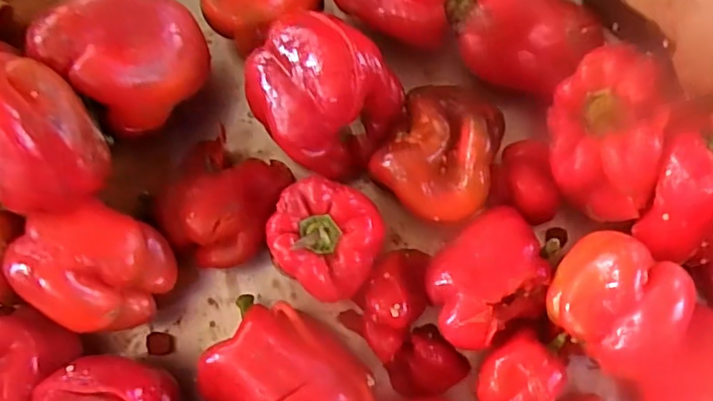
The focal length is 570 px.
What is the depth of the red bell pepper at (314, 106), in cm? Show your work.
Opposite edges: (259, 45), (385, 139)
Physical span ~ 12.4 cm
Span in pixels = sqrt((385 - 259)**2 + (139 - 45)**2) = 157 px
Distance = focal length * physical span / span in pixels = 570 * 12.4 / 157 = 45.0 cm
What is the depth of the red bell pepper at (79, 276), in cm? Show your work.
Opposite edges: (2, 267), (177, 267)
Physical span ~ 13.9 cm
Span in pixels = 177 - 2 = 175 px
Distance = focal length * physical span / span in pixels = 570 * 13.9 / 175 = 45.3 cm
